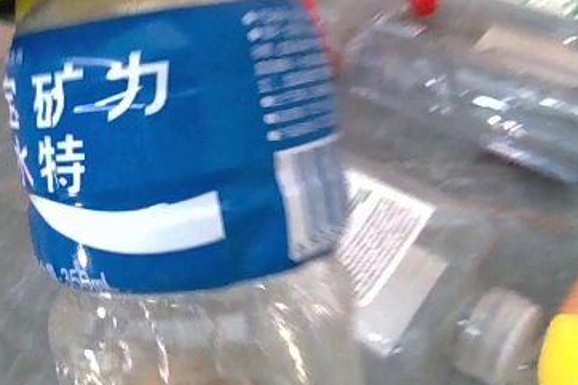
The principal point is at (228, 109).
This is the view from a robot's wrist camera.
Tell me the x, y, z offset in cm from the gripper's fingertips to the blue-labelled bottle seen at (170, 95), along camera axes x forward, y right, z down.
(0.3, -0.9, -3.7)

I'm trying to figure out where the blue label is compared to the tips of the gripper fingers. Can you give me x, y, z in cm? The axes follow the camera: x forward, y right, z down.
(0.4, -0.9, -3.2)

